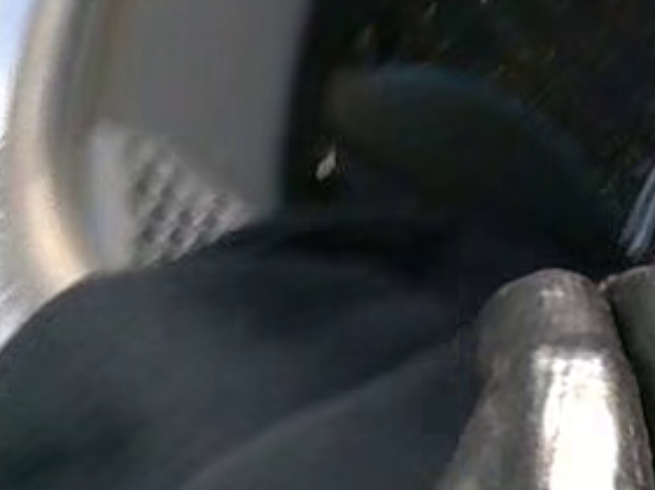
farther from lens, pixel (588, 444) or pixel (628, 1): pixel (628, 1)
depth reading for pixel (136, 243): 201 mm
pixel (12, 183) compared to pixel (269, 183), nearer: pixel (12, 183)
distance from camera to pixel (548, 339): 70 mm
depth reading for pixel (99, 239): 197 mm
